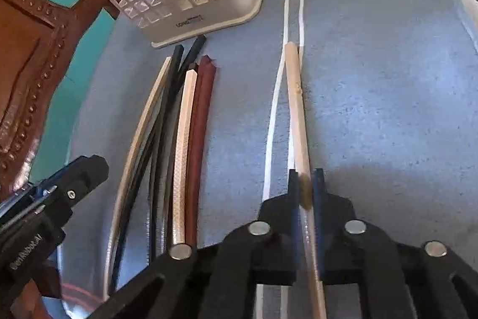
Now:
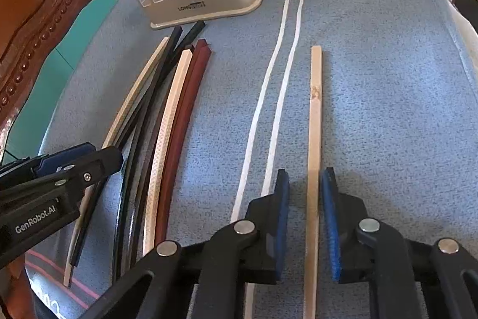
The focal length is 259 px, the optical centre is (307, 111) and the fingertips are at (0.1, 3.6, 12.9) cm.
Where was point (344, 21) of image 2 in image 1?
[350, 20]
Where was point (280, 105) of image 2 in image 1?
[294, 122]
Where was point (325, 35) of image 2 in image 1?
[332, 38]
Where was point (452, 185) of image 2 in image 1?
[477, 191]
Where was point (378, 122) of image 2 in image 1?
[396, 131]
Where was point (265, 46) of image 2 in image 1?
[271, 56]
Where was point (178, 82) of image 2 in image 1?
[187, 103]
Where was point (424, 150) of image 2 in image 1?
[446, 155]
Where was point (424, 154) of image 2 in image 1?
[446, 160]
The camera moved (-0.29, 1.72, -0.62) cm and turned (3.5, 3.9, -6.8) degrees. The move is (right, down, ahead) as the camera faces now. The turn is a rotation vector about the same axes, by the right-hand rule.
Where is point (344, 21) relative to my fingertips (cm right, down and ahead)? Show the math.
In image 1: (350, 20)
Lens distortion: small
Corrected for the turn = (350, 20) rotated by (-3.5, -3.9, 6.8) degrees = (341, 43)
Disparity in y = 43 - 21 = 22 px
Pixels from centre = 43 - 111 = -68 px
Depth = (focal length * move down - pixels from centre * move ahead) / disparity = (259 * 1.72 - (-68) * (-0.62)) / 22 = (445.48 - 42.16) / 22 = 403.32 / 22 = 18.3 cm
Right of the camera ~ 2.7 cm
Down from the camera ~ -6.7 cm
From the fingertips = (right, down, depth) - fingertips = (2.7, -6.7, 18.3) - (0.1, 3.6, 12.9) = (2.6, -10.3, 5.4) cm
Between the fingers? no
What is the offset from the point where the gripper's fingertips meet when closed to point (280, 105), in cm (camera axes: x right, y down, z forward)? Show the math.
In image 1: (294, 122)
Lens distortion: small
Corrected for the turn = (294, 122) rotated by (-3.5, -3.9, 6.8) degrees = (274, 135)
Disparity in y = 135 - 105 = 30 px
Pixels from centre = 135 - 111 = 24 px
Depth = (focal length * move down - pixels from centre * move ahead) / disparity = (259 * 1.72 - 24 * (-0.62)) / 30 = (445.48 - (-14.88)) / 30 = 460.36 / 30 = 15.3 cm
Right of the camera = (x - centre x) * depth / focal length = (280 - 307) * 15.3 / 259 = -1.6 cm
Down from the camera = (y - centre y) * depth / focal length = (105 - 111) * 15.3 / 259 = -0.4 cm
From the fingertips = (right, down, depth) - fingertips = (-1.6, -0.4, 15.3) - (0.1, 3.6, 12.9) = (-1.7, -4.0, 2.4) cm
Between the fingers? no
